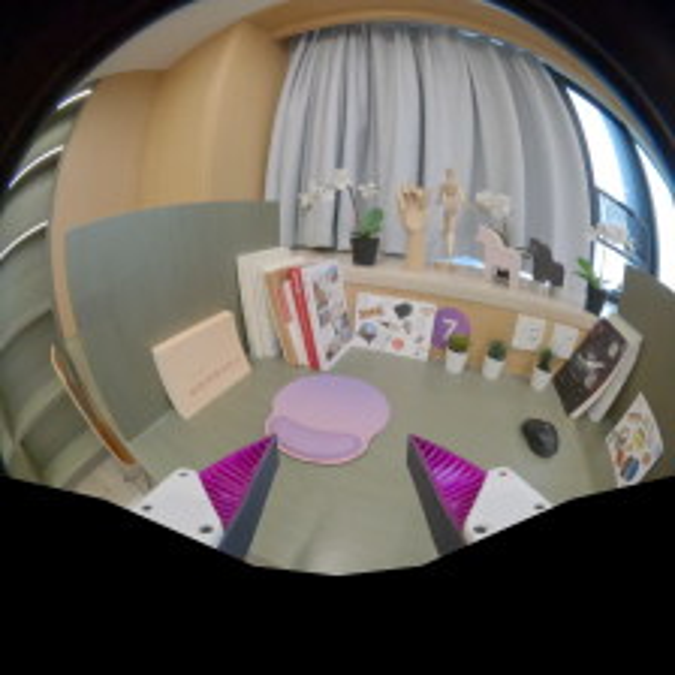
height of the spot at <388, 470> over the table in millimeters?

About 0 mm

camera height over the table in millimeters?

About 346 mm

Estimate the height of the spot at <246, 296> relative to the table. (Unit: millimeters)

About 169 mm

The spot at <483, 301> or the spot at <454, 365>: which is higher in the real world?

The spot at <483, 301>

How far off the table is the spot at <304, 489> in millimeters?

About 0 mm

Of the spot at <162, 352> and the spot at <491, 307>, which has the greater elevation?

The spot at <491, 307>

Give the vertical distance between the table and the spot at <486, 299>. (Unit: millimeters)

About 186 mm

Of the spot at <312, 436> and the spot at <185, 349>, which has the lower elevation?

The spot at <312, 436>

